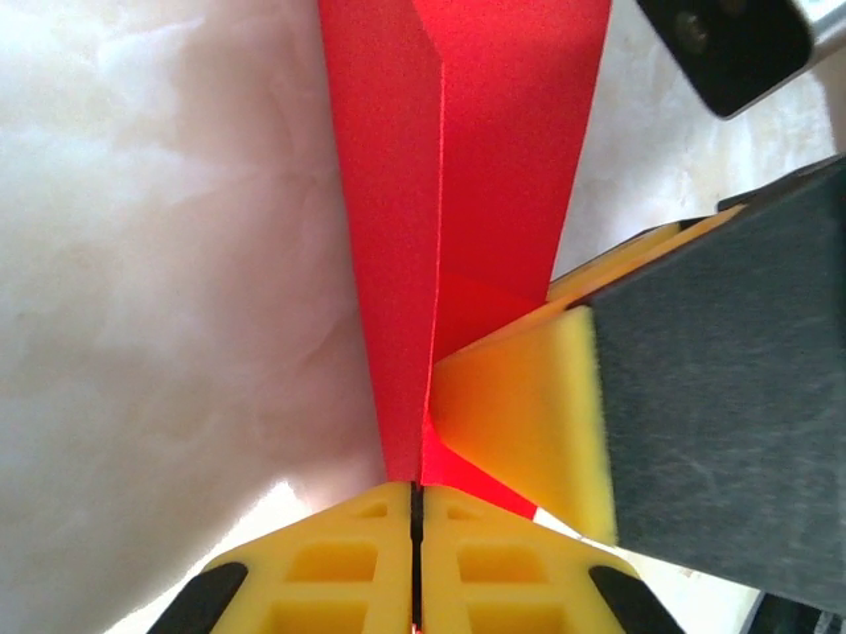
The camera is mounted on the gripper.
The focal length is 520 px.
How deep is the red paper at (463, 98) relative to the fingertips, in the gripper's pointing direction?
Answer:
Around 7.0cm.
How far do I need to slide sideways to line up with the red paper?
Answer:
Right: 1.1cm.
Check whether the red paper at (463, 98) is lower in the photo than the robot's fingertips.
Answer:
No.
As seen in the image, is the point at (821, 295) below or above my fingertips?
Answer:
Above.
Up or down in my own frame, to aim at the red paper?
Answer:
Up.
